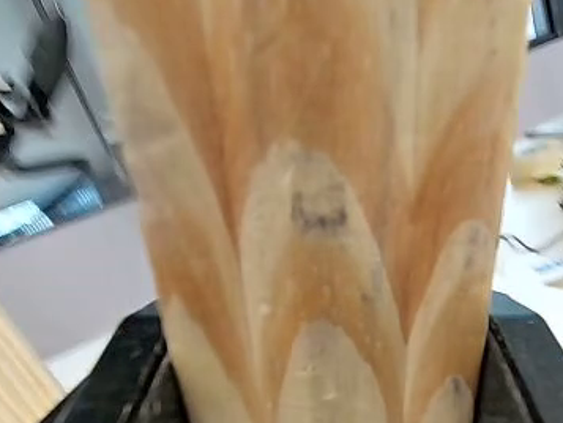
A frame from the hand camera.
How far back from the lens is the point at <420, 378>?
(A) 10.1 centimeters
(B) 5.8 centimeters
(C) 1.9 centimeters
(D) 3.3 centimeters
(B)
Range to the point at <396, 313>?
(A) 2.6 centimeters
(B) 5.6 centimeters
(B)
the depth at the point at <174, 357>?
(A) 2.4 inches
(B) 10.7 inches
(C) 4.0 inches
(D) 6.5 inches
(A)
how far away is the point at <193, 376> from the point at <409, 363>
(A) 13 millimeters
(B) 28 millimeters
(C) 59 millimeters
(B)
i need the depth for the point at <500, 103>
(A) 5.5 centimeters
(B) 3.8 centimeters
(A)
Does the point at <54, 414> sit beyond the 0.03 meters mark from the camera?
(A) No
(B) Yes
(B)
